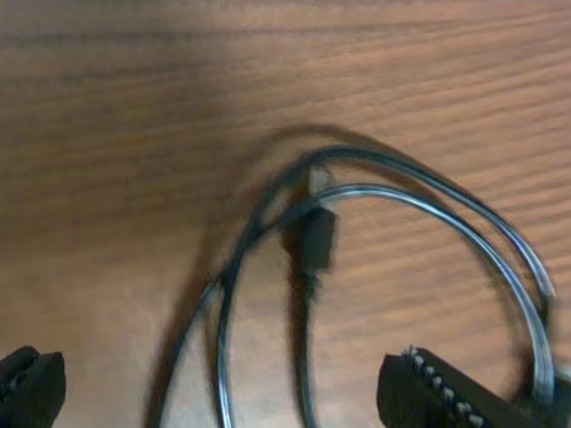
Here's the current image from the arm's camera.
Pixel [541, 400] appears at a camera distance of 0.198 m.
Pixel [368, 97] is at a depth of 0.190 m.
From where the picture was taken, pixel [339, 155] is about 0.182 m away.
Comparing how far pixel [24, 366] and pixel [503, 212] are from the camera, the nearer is pixel [24, 366].
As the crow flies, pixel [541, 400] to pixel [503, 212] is 0.073 m.
